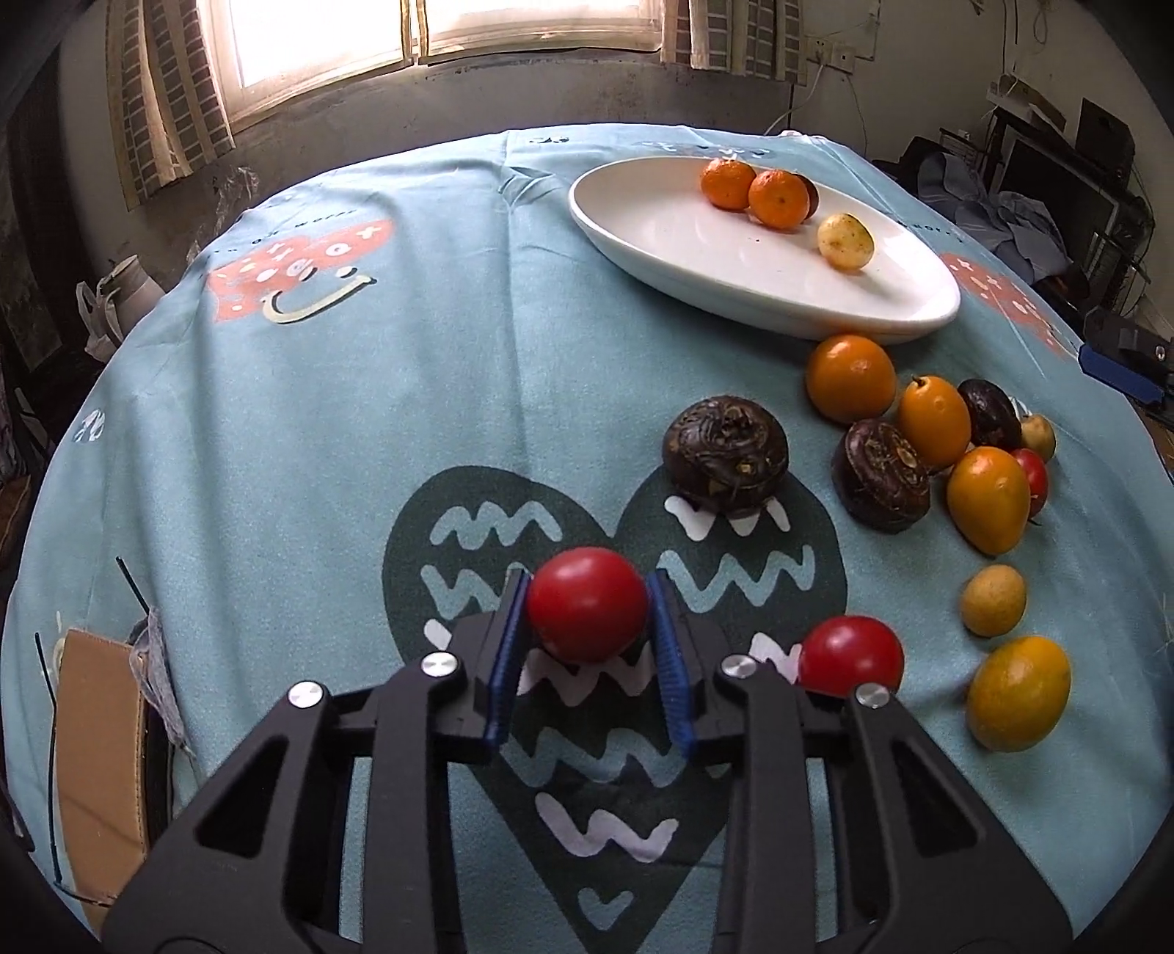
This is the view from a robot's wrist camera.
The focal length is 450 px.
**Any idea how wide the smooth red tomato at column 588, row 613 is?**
About 3.0 cm.

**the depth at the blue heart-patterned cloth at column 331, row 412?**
Depth: 16.3 cm.

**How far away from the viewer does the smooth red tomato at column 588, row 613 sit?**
Depth: 10.0 cm.

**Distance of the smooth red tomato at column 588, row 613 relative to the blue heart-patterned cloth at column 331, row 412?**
~13.5 cm

